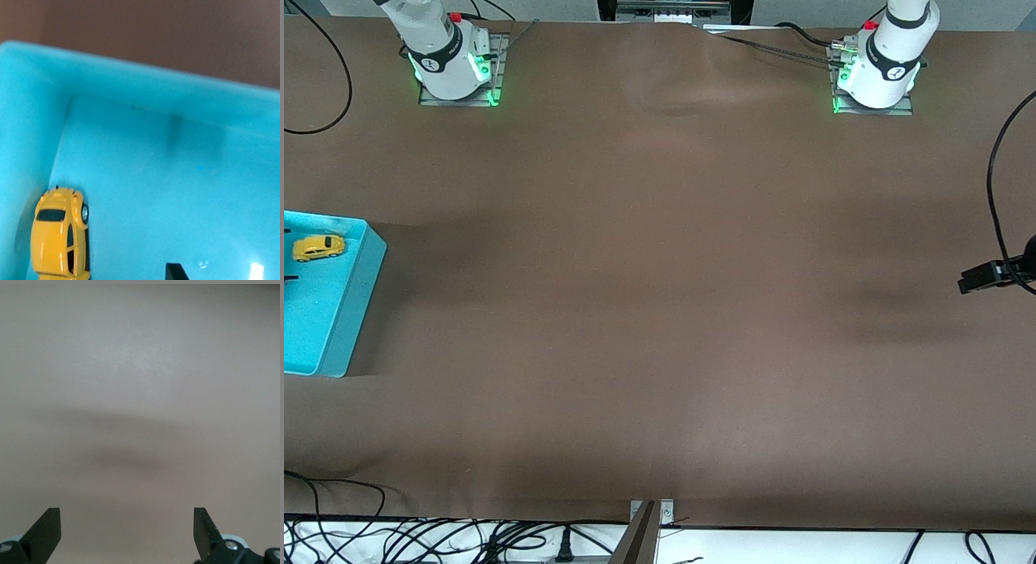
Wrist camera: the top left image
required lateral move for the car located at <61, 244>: Left
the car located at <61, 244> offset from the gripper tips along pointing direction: 3.3 inches
